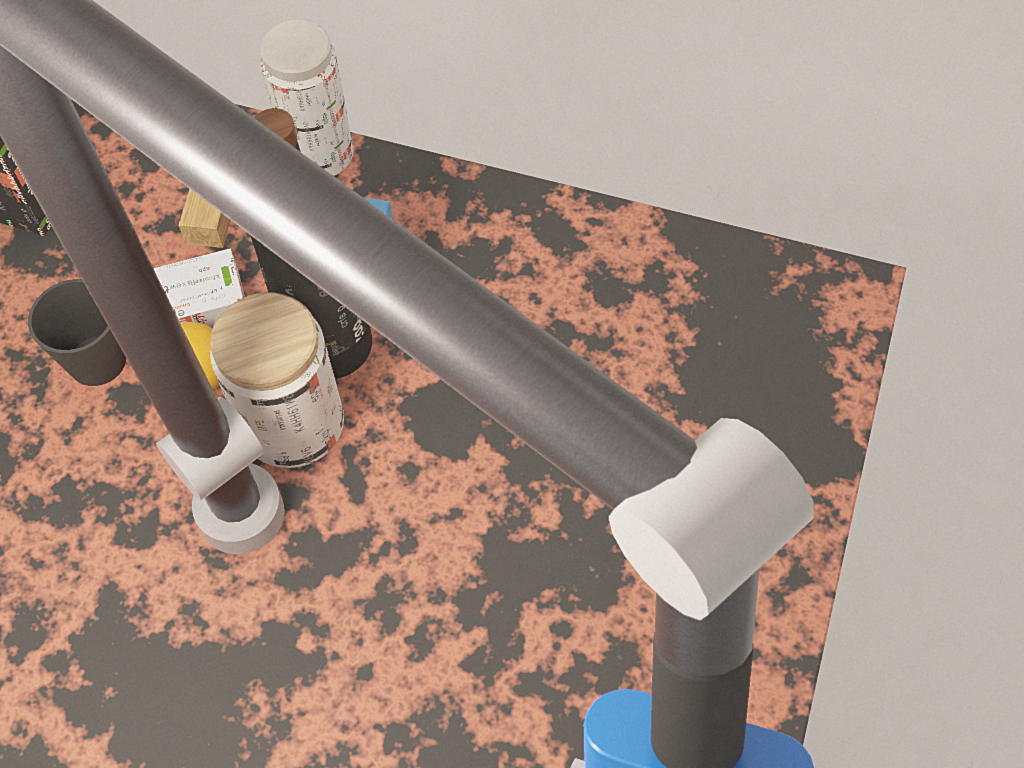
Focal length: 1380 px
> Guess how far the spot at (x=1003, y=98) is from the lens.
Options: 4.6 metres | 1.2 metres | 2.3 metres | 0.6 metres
2.3 metres
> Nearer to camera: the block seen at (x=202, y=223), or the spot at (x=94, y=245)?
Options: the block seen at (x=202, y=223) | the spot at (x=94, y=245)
the spot at (x=94, y=245)
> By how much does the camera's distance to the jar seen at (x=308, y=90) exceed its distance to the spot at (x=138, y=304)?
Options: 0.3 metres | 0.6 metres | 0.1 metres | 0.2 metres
0.3 metres
